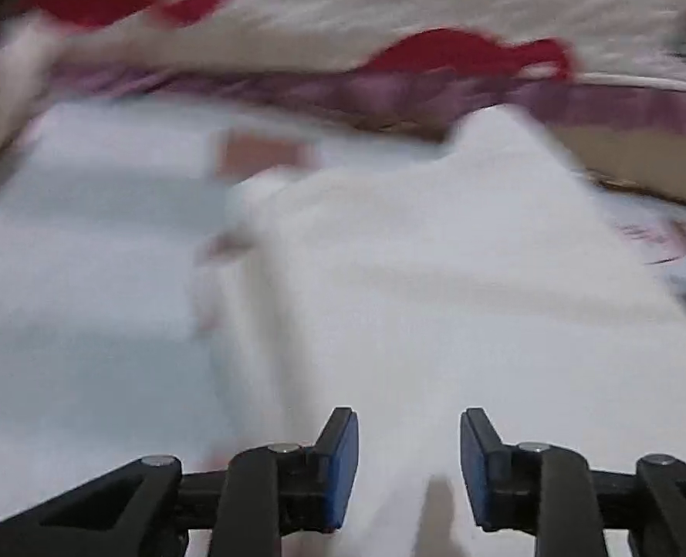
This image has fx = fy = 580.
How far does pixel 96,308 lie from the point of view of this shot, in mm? I'd estimate 227 mm.
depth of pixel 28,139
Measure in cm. It's about 28.3 cm away.
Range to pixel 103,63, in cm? Its depth is about 35.2 cm.
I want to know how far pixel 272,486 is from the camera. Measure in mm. Its depth is about 90 mm.
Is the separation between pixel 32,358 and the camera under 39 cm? Yes.
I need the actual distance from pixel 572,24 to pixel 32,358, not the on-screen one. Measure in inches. Around 17.2 in, point to point.
